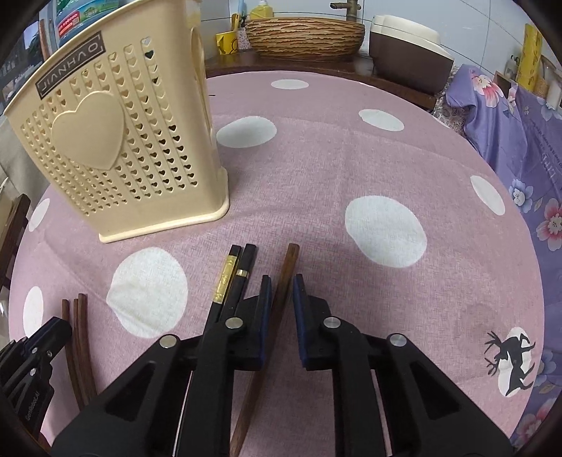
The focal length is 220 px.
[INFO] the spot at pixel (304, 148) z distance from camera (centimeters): 21.0
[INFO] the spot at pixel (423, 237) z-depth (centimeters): 14.6
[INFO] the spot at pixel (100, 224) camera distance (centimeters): 13.5
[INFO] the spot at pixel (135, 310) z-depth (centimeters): 11.7
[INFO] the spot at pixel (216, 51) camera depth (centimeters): 65.4
